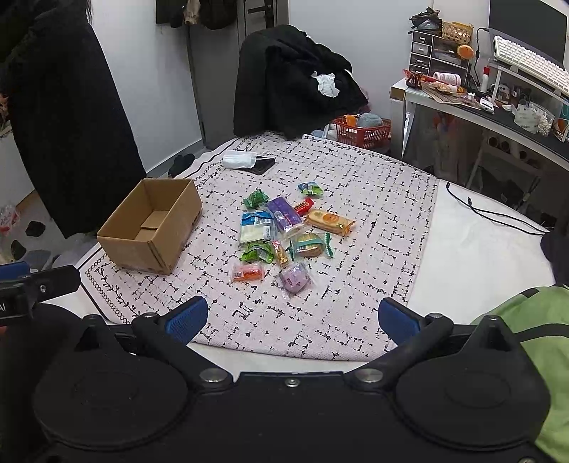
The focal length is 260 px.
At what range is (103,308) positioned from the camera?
42.7 cm

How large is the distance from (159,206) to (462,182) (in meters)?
1.093

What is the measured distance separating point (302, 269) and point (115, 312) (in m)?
0.378

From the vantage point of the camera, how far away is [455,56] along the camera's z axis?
0.654 meters

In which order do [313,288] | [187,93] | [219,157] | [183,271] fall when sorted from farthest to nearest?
[187,93], [219,157], [183,271], [313,288]

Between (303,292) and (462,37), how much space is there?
3.304 ft

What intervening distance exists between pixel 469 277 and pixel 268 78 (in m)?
0.786

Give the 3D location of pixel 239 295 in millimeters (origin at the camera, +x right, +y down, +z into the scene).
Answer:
(-92, 106, 444)

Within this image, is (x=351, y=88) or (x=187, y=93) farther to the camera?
(x=187, y=93)

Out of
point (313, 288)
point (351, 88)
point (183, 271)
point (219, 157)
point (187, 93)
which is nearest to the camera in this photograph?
point (313, 288)

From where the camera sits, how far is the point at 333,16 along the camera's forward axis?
34.90 inches

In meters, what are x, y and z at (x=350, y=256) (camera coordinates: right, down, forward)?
(0.109, 0.041, 0.489)

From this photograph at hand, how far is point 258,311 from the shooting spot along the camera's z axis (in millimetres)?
418

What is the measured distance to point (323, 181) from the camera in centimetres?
68.1

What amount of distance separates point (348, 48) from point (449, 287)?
107.9cm

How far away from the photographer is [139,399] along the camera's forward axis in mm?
41

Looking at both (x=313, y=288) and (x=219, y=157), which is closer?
(x=313, y=288)

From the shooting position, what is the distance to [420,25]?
67.0 centimetres

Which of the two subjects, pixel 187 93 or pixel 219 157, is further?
pixel 187 93

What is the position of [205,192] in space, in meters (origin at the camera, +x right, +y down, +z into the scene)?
(-0.233, -0.112, 0.677)

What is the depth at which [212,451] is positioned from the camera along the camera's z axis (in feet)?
0.110

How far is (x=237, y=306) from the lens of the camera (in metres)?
0.426

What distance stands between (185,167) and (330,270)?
1.520 metres
